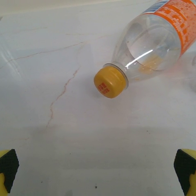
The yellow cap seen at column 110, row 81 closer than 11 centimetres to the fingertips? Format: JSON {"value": true}
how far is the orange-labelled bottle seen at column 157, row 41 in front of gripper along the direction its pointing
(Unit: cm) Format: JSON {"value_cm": 10.0}
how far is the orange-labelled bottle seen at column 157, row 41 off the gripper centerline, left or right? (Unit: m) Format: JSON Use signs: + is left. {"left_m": -0.063}
